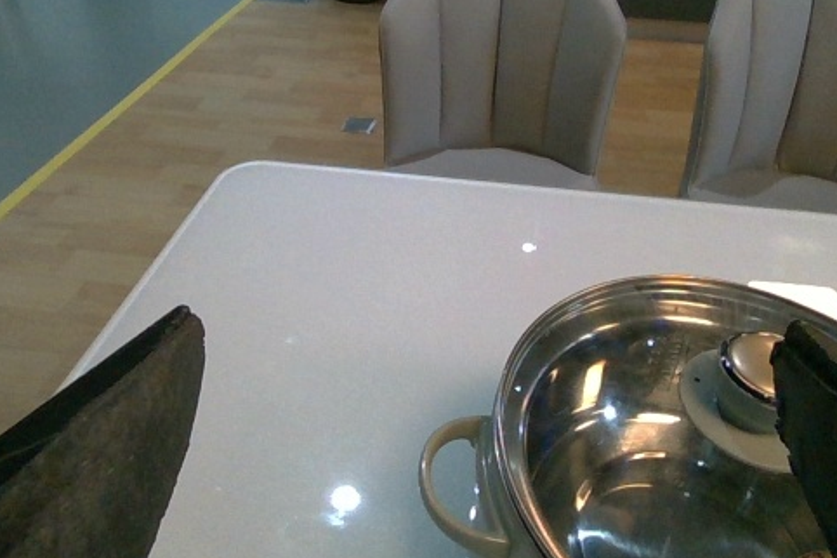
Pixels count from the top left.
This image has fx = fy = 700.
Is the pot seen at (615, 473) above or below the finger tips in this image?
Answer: Below
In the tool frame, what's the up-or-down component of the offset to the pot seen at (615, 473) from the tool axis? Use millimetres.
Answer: 300 mm down
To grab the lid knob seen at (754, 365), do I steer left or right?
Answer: Right
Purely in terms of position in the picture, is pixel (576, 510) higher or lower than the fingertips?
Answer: Lower
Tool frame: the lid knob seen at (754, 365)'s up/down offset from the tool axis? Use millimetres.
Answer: 157 mm down
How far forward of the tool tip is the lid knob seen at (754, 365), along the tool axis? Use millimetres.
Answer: ~155 mm
